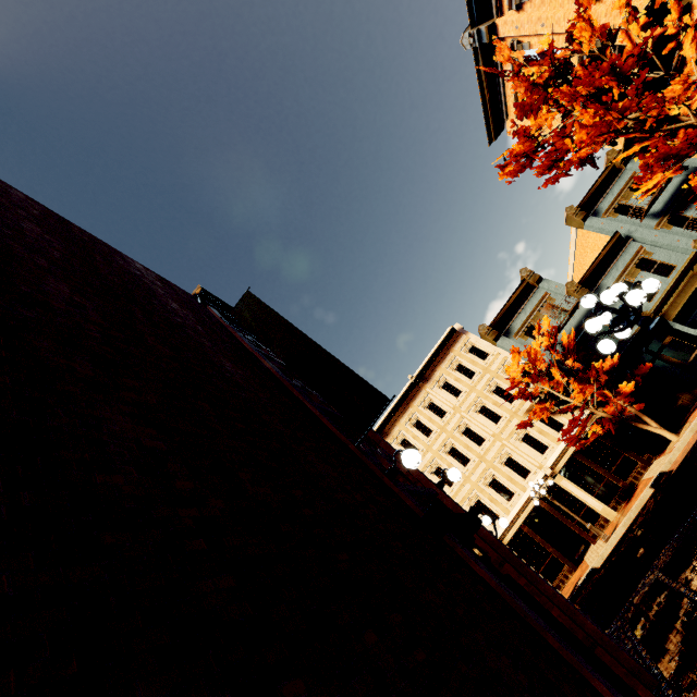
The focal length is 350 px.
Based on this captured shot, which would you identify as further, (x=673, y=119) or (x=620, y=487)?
(x=620, y=487)

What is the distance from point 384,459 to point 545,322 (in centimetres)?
1740

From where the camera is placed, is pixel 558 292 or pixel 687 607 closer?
pixel 687 607

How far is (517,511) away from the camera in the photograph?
19734mm

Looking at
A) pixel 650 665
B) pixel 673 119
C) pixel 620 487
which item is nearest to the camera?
pixel 650 665

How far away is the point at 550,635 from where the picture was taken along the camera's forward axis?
3865mm

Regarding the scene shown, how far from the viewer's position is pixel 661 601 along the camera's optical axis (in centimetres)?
704

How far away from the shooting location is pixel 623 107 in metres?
10.1

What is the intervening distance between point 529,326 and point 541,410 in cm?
737

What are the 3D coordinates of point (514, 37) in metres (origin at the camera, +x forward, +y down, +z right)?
(15.62, -13.93, 7.44)

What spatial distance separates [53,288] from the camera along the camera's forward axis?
342 cm

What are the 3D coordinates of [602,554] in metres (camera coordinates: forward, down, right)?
(14.81, 8.77, 10.81)

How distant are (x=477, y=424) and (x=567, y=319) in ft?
28.3

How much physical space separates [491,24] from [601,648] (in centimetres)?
2170

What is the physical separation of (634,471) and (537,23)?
2154 centimetres

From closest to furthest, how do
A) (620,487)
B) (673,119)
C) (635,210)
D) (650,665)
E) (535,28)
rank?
(650,665)
(673,119)
(535,28)
(620,487)
(635,210)

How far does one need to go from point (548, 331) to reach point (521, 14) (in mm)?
15000

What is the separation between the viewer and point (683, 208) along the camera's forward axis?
2147 centimetres

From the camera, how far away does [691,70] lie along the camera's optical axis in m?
9.85

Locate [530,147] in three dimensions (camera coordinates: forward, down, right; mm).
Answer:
(12836, -7401, 6719)

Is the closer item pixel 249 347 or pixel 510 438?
pixel 249 347

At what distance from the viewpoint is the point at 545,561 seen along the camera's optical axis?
61.0ft

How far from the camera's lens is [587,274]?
72.8 feet
